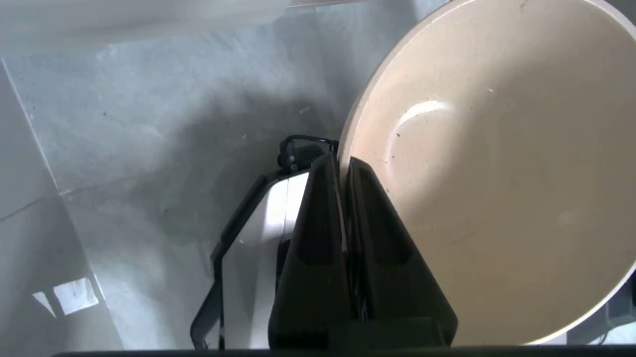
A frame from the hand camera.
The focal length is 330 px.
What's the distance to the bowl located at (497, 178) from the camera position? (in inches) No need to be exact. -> 7
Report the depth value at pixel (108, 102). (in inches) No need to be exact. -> 22
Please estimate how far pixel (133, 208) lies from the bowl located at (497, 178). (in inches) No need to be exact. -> 24
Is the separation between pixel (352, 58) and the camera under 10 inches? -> No.
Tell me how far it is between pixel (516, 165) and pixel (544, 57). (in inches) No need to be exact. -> 2
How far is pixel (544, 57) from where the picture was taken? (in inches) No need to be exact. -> 6
